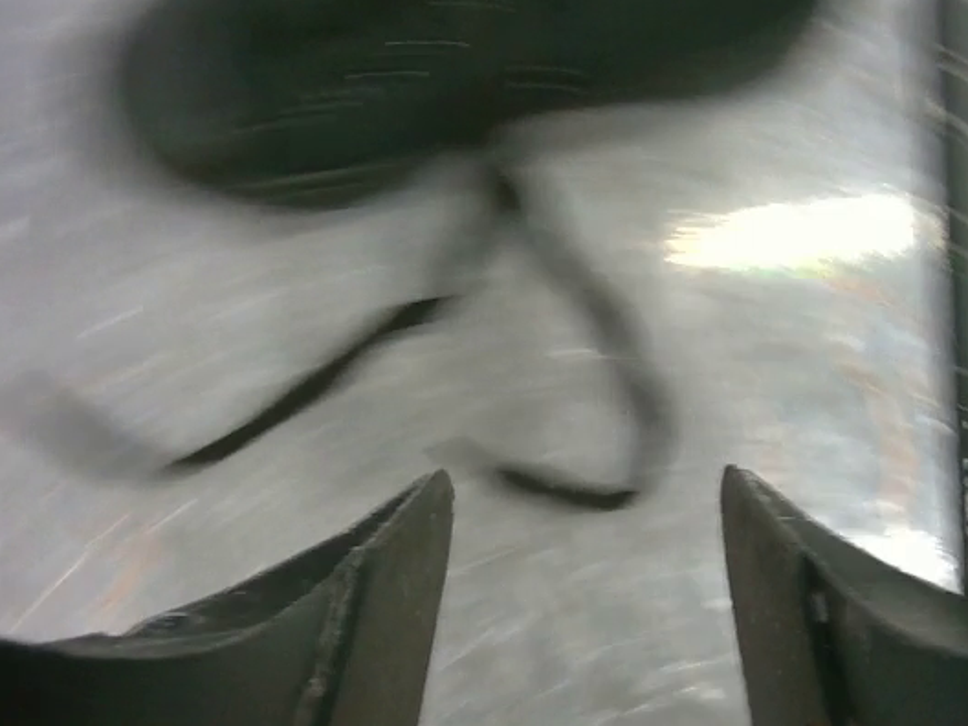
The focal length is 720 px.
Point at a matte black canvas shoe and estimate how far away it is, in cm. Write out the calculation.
Location: (283, 79)
Opposite edges: (116, 81), (721, 81)
Apparent size = 721 − 116 = 605 px
True size ≈ 19.3 cm
Distance from the camera = focal length × true size / apparent size = 720 × 19.3 / 605 = 23.0 cm
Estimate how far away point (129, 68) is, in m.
0.22
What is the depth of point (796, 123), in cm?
24.6
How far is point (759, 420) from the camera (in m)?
0.25
